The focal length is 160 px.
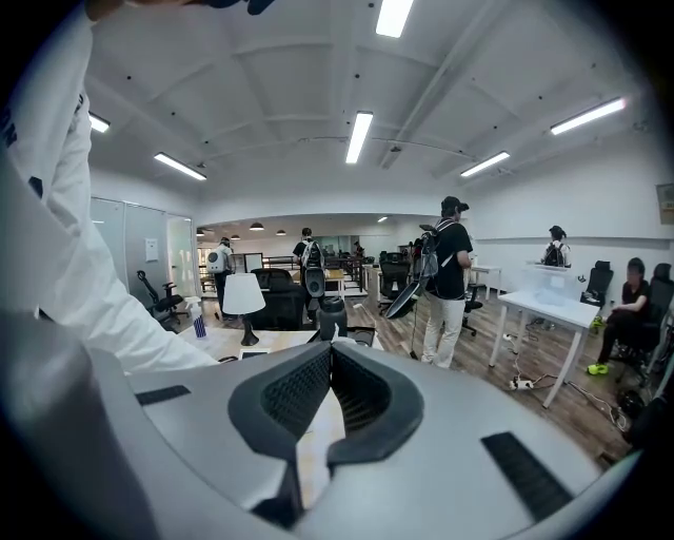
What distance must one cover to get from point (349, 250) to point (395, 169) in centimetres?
283.2

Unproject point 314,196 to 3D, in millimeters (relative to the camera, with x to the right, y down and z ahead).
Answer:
(-485, -1643, 3602)

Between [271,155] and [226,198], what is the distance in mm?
1612

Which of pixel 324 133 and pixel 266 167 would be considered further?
pixel 266 167

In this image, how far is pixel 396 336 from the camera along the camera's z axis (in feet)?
6.796

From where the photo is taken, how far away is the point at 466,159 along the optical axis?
101.10 inches

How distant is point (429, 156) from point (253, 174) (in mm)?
4379

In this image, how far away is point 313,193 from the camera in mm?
3597

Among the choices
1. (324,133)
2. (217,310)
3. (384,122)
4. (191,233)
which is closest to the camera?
(384,122)

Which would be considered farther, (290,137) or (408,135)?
(290,137)

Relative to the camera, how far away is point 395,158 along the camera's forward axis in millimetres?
3167

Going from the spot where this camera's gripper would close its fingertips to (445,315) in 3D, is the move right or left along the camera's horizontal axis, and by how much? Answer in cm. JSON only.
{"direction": "right", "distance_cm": 96.8}

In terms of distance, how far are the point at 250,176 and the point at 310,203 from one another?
5.886ft

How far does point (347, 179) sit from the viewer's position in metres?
3.613

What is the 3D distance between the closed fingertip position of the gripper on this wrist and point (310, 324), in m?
1.460

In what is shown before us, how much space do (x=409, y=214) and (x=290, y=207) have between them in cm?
297.5

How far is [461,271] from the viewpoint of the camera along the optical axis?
44.59 inches

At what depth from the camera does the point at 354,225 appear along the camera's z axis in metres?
5.204

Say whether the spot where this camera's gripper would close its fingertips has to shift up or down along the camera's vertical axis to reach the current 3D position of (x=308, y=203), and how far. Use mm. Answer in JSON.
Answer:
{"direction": "up", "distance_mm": 1539}

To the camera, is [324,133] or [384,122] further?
[324,133]

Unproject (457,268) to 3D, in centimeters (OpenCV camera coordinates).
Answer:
(100.7, 2.2, 111.8)

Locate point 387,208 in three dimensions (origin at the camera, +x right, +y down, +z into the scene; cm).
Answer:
(129.0, -141.7, 370.0)

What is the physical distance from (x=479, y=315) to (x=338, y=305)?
3.138m

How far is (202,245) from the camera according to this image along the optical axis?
4365 millimetres

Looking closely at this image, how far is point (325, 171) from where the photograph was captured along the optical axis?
3576mm

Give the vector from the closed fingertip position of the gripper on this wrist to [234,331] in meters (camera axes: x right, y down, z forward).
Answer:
(-0.613, 0.355, 0.743)

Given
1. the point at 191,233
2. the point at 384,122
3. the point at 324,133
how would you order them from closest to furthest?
1. the point at 384,122
2. the point at 324,133
3. the point at 191,233
